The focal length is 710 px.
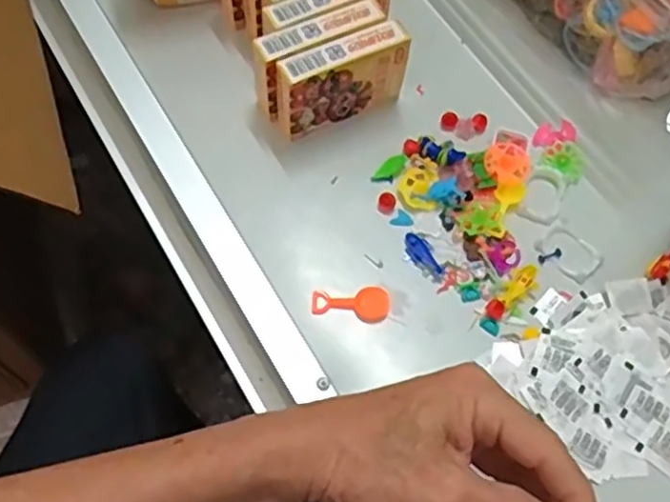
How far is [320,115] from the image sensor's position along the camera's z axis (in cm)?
51.0

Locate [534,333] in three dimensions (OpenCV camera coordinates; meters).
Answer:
(0.128, 0.053, 0.452)

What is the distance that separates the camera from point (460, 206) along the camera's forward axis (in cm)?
49.4

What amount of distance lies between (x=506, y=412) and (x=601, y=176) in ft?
0.86

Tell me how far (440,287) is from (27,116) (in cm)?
43.3

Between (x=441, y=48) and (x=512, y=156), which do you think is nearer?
(x=512, y=156)

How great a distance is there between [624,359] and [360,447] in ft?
0.73

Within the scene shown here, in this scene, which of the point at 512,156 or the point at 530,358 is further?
the point at 512,156

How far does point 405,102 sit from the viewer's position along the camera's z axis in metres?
0.54

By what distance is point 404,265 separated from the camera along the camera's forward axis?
0.48 metres

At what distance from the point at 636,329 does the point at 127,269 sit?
0.92 metres

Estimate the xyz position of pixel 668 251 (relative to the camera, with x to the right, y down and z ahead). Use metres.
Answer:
(0.227, 0.000, 0.476)

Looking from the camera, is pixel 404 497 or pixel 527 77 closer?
pixel 404 497

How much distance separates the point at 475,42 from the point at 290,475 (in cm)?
39.7

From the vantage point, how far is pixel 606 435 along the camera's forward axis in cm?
42.6

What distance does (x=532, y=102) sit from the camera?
1.787 ft

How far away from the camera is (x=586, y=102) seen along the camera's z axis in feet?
1.80

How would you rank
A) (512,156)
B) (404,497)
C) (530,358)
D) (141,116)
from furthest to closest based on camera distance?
(141,116), (512,156), (530,358), (404,497)

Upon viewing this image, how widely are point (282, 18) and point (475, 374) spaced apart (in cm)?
28.6

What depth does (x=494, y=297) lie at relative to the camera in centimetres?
46.6

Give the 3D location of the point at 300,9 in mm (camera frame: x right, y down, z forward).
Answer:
(-23, -166, 488)

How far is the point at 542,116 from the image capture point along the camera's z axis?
540mm

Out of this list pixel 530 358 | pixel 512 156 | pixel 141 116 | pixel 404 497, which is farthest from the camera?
pixel 141 116
